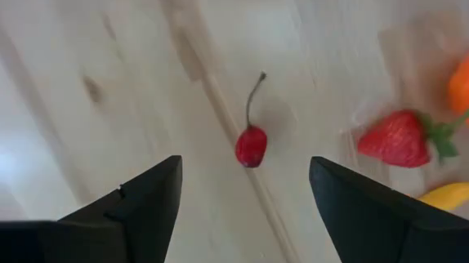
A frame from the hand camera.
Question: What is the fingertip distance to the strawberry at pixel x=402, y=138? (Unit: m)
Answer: about 0.088 metres

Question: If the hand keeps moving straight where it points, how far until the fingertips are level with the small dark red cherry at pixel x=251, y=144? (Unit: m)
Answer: about 0.048 metres

